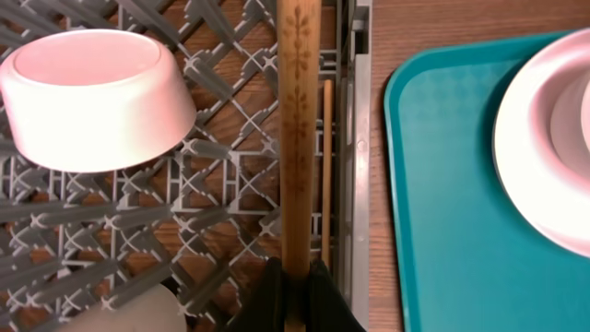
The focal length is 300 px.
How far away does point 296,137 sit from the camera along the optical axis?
0.065 metres

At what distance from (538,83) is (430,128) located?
0.292 feet

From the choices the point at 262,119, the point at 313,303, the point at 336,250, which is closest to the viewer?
the point at 313,303

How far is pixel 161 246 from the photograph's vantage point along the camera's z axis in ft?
0.921

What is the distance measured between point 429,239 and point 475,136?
0.100 m

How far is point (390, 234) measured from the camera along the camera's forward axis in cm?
26.7

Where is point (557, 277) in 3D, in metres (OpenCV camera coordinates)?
(0.224, 0.094, 0.254)

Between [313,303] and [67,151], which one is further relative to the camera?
[67,151]

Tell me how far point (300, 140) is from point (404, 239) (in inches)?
8.98

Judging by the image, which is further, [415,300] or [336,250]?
[415,300]

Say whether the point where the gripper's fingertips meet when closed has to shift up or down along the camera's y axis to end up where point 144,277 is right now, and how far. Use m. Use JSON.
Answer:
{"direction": "down", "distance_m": 0.053}

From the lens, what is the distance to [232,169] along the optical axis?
0.883 ft

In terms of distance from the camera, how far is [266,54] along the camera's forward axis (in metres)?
0.261

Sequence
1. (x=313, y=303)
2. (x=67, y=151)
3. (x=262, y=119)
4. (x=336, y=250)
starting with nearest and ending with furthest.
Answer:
1. (x=313, y=303)
2. (x=67, y=151)
3. (x=336, y=250)
4. (x=262, y=119)

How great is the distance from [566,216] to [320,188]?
0.682 ft

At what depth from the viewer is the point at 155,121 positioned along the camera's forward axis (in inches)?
7.58

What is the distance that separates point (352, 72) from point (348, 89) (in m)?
0.022

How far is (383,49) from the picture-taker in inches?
10.77

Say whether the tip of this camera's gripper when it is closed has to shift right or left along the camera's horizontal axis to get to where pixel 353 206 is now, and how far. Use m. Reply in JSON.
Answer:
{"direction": "right", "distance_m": 0.035}

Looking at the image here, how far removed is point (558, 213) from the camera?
0.819ft

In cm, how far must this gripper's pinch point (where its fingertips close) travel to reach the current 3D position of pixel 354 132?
10.3

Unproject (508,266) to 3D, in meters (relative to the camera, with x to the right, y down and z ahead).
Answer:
(0.185, 0.086, 0.258)

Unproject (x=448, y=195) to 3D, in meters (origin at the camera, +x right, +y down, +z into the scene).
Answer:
(0.135, 0.025, 0.263)

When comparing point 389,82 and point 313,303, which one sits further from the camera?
point 389,82

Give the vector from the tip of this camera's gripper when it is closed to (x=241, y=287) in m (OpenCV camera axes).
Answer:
(-0.048, 0.075, 0.175)

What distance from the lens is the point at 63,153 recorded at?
17.7 centimetres

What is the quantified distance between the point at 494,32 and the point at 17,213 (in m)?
0.438
